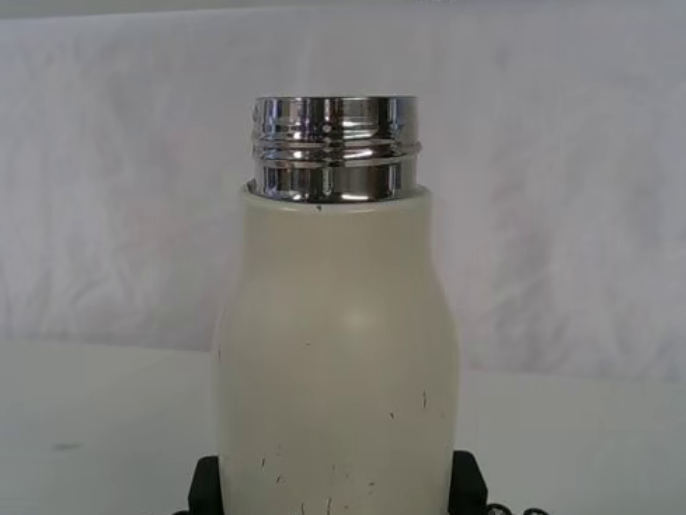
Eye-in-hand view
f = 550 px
Q1. Work out how far the spot at (425, 14) is from the camera's viewpoint. Use millimeters. A rough figure will do. Answer in JSON.
A1. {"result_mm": 479}

Q2. Can you estimate how far the spot at (532, 425) is from the spot at (132, 70) in millimeters? A rough figure will do. Answer in JSON.
A2. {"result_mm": 460}

Q3. distance camera the spot at (432, 466)
Use millimeters. A rough figure will do. Answer in JSON.
A3. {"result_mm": 142}

Q4. The spot at (532, 425) or the spot at (327, 469): which one is farther away from the camera? Answer in JSON.
A4. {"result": "spot at (532, 425)"}

Q5. Farther one, the spot at (320, 121) or the spot at (132, 70)? Answer in JSON.
A5. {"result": "spot at (132, 70)"}

Q6. The spot at (309, 174) is how far from the camera in millimeters? A rough figure will do. Answer in JSON.
A6. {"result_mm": 125}

Q7. Measure the spot at (309, 174) to the spot at (432, 466), straight line. Use millimeters. A rough figure will do. Answer in JSON.
A7. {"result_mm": 81}

